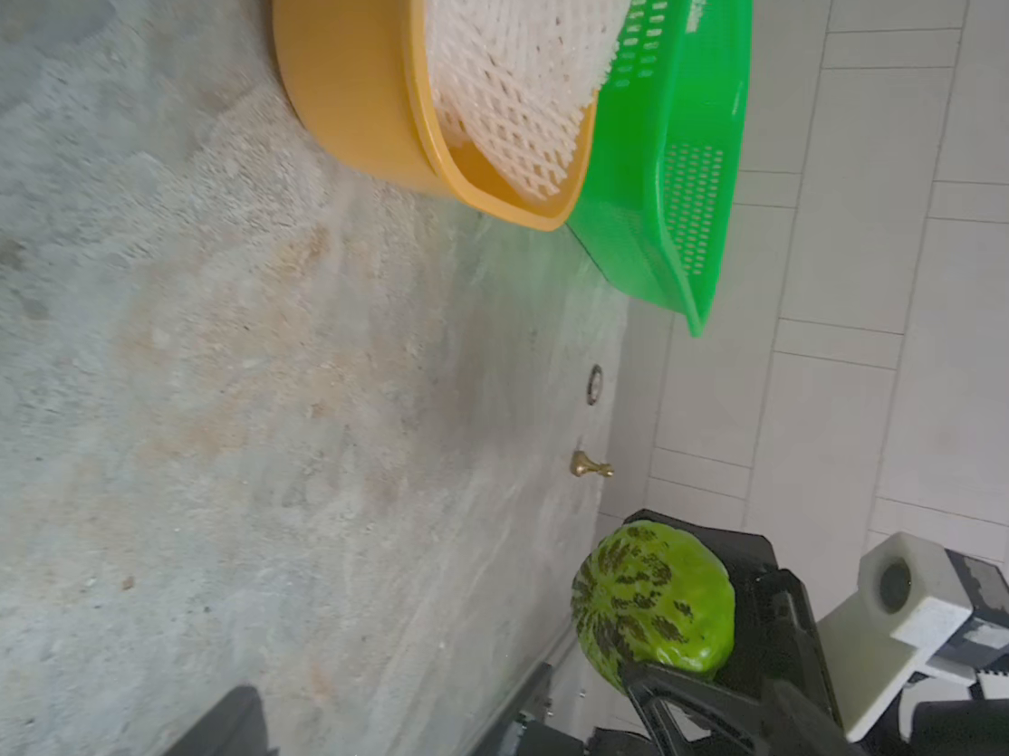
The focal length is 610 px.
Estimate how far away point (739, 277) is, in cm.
72.9
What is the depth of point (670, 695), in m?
0.252
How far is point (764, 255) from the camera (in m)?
0.719
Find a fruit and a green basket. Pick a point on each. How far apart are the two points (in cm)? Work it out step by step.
Fruit: at (653, 593), depth ≈ 26.0 cm
Green basket: at (647, 189), depth ≈ 32.2 cm
Difference in the image plane ≈ 17.8 cm
Depth difference = 32.2 − 26.0 = 6.2 cm
Total distance = √(difference in the image plane² + depth difference²) = √(17.8² + 6.2²) = 18.8 cm
